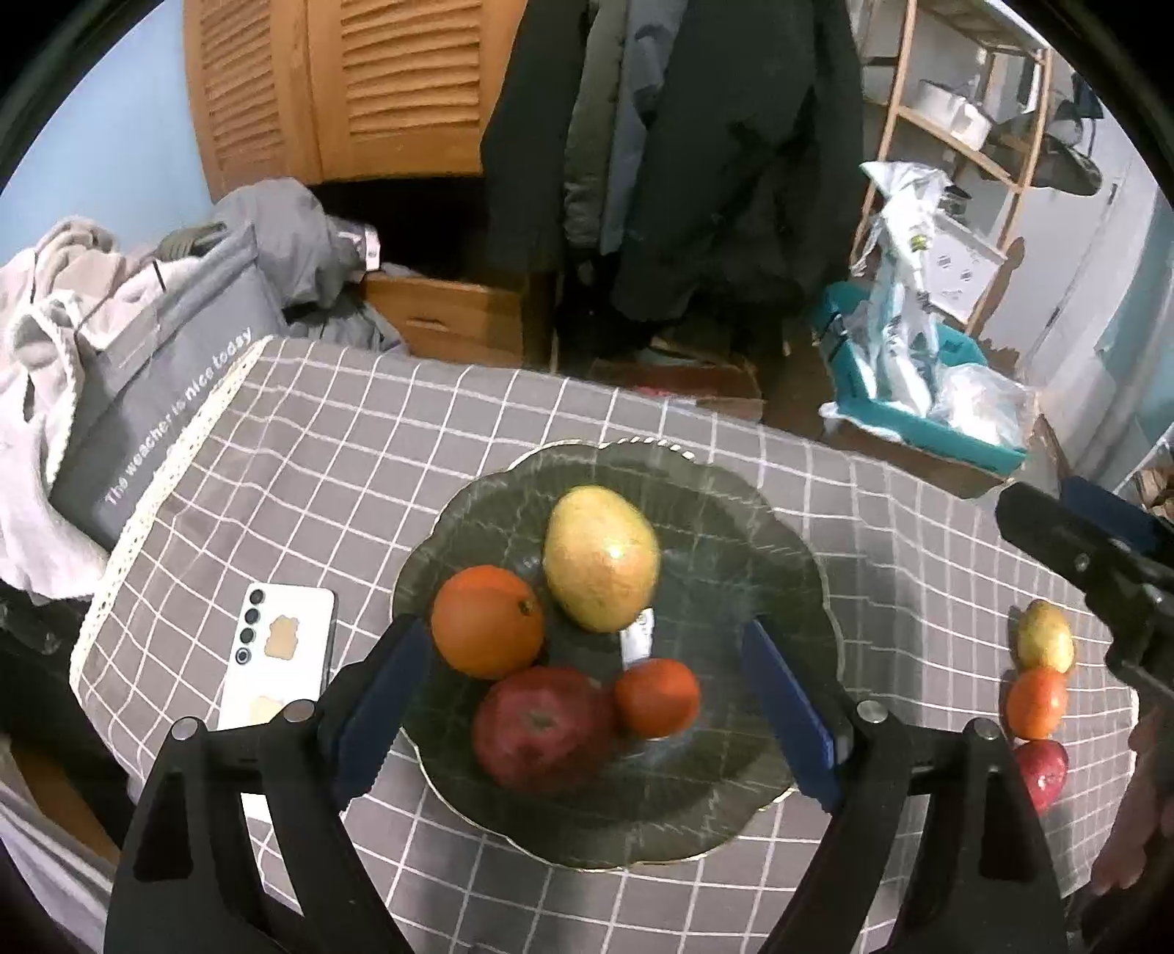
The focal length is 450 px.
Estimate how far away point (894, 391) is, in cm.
48.1
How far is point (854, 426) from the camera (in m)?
0.455
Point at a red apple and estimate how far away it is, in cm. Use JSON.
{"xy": [544, 726], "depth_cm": 18.0}
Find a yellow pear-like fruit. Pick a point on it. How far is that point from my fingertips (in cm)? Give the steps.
Where the fingertips would meet: at (583, 612), depth ≈ 13.1 cm
Yellow pear-like fruit: at (601, 555), depth ≈ 22.5 cm
Ahead = object depth − fingertip depth = 22.5 − 13.1 = 9.4 cm
Right of the fingertips ≈ 0.9 cm
Down from the fingertips ≈ -0.5 cm
Total distance = √(ahead² + right² + down²) = √(9.4² + 0.9² + (-0.5)²) = 9.5 cm
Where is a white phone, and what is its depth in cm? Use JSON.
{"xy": [279, 660], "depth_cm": 21.9}
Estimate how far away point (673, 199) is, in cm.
38.6
